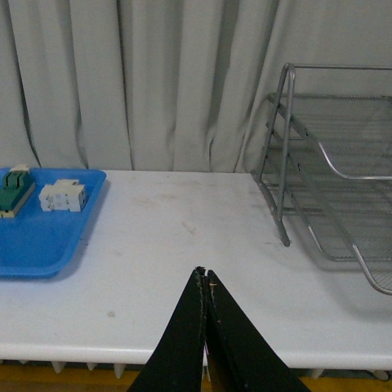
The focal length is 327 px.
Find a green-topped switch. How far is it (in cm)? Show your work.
Pixel: (11, 192)
Edges: (1, 186), (24, 203)
Size in the image = sqrt((24 - 1)^2 + (203 - 186)^2) = 29 px
Real size: about 5.6 cm
Distance from the camera = focal length * real size / size in the image = 327 * 5.6 / 29 = 63.1 cm
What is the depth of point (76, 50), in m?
0.611
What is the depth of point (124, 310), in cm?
42.0
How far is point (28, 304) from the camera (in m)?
0.424
